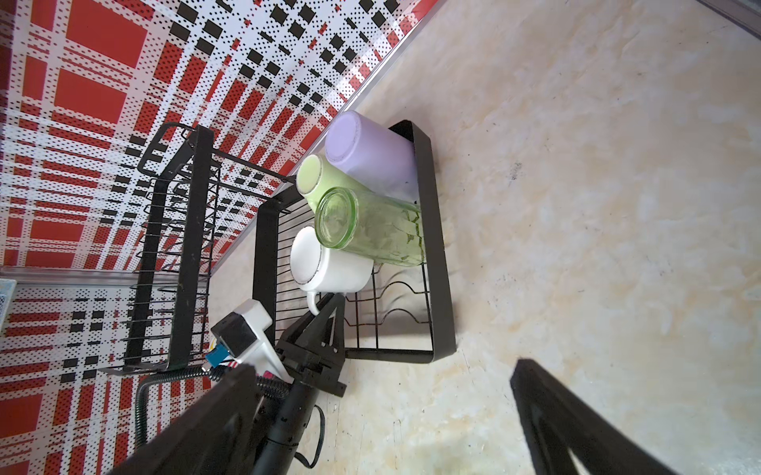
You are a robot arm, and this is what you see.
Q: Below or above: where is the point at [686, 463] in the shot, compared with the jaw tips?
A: below
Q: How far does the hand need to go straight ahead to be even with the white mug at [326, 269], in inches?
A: 8.1
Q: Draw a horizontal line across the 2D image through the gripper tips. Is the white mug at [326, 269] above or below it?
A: above
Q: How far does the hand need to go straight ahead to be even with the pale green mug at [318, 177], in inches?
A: 11.7
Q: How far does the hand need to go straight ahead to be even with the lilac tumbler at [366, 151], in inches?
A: 9.4
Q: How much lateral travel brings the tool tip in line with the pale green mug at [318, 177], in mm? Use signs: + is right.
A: -92
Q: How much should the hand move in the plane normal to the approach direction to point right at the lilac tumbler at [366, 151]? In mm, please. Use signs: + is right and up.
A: [-21, 33]
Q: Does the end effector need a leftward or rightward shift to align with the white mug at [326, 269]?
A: left
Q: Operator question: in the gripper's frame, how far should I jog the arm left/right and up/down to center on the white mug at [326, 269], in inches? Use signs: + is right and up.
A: [-2.8, -3.6]
